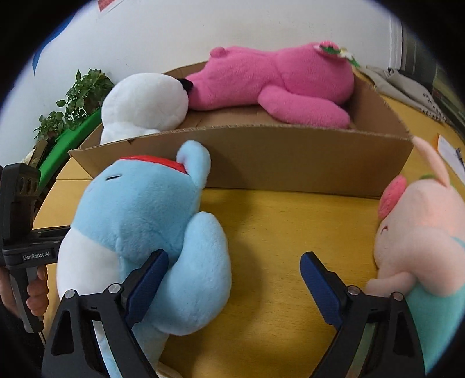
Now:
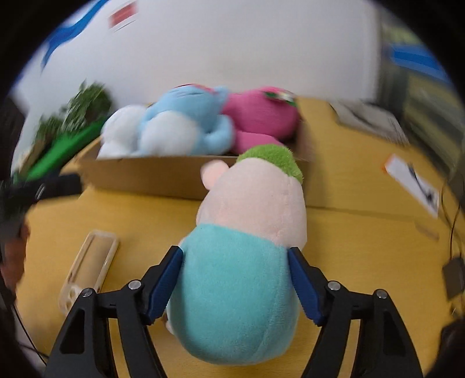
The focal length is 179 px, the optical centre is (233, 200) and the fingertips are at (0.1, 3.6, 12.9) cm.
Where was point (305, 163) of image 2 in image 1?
[404, 143]
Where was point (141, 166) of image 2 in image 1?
[164, 145]
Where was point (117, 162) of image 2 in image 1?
[128, 144]
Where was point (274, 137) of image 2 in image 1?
[332, 103]
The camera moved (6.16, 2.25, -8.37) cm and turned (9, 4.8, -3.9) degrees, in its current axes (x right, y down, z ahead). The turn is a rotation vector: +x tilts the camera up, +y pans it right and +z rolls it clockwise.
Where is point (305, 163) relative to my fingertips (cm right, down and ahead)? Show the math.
Match in image 1: (404, 143)
Lens distortion: too large to triangulate
Depth by eye ≈ 18.6 cm
Right of the camera ≈ 8.0 cm
Down from the camera ≈ -4.1 cm
Offset = (right, down, depth) − fingertips = (8.0, -4.1, 18.6) − (0.1, 3.6, 12.9) = (7.9, -7.7, 5.7) cm
Between the fingers? no
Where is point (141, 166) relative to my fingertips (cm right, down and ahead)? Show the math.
Match in image 1: (164, 145)
Lens distortion: too large to triangulate
Depth by eye ≈ 23.9 cm
Right of the camera ≈ -13.7 cm
Down from the camera ≈ -5.1 cm
Offset = (right, down, depth) − fingertips = (-13.7, -5.1, 23.9) − (0.1, 3.6, 12.9) = (-13.8, -8.7, 11.0) cm
Between the fingers? no
